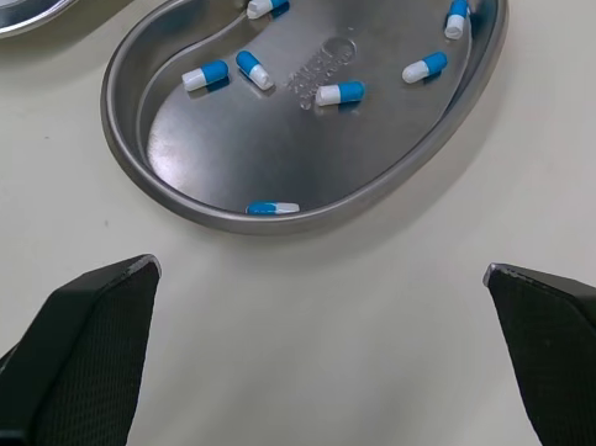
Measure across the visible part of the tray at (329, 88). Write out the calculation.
Physical span ≈ 13.8 cm
Edge pixels: (103, 88), (483, 88)
Apparent span = 483 - 103 = 380 px
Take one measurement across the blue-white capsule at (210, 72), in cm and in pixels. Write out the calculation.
Physical span ≈ 1.9 cm
Edge pixels: (184, 83), (228, 66)
Apparent span = sqrt((228 - 184)^2 + (83 - 66)^2) = 47 px
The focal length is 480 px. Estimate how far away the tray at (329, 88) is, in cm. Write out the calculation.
Depth = focal length * physical span / apparent span = 480 * 13.8 / 380 = 17.4 cm
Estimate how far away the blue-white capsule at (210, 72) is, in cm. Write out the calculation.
Depth = focal length * physical span / apparent span = 480 * 1.9 / 47 = 19.4 cm
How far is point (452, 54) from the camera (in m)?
0.21
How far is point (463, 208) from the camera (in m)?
0.19
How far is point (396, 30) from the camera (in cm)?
21.1
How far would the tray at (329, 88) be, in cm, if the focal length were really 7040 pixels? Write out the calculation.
Depth = focal length * physical span / apparent span = 7040 * 13.8 / 380 = 255.7 cm
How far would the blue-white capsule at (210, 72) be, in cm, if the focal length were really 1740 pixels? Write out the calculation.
Depth = focal length * physical span / apparent span = 1740 * 1.9 / 47 = 70.3 cm
